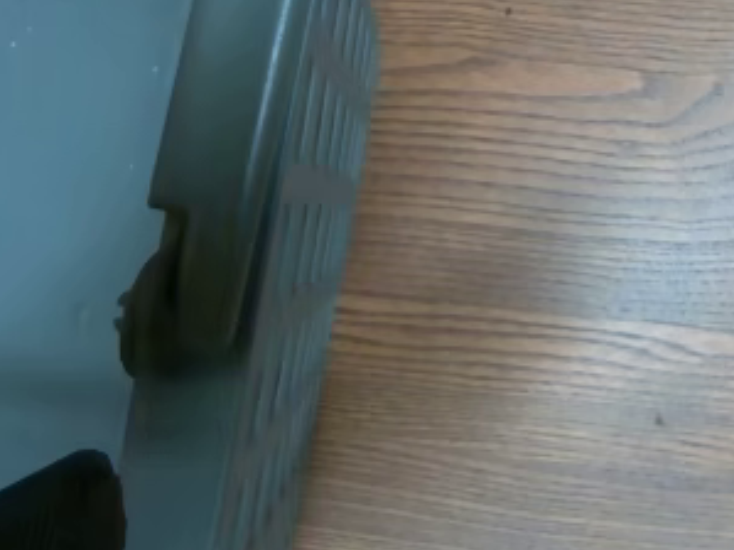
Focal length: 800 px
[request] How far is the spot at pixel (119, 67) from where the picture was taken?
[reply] It's roughly 40.9 cm from the lens.
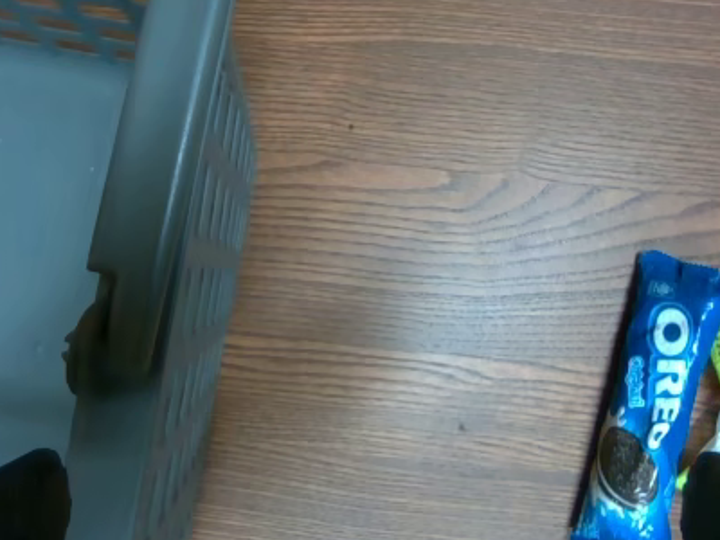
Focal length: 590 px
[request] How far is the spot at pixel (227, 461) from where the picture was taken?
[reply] It's roughly 38.3 cm from the lens.
